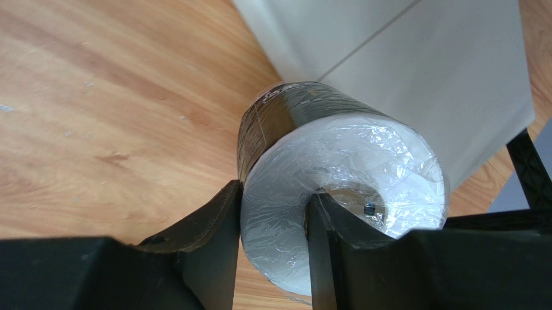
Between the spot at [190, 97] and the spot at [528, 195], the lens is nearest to the spot at [190, 97].
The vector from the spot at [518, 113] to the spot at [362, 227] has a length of 15.5 inches.
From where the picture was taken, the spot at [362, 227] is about 3.2 inches away.
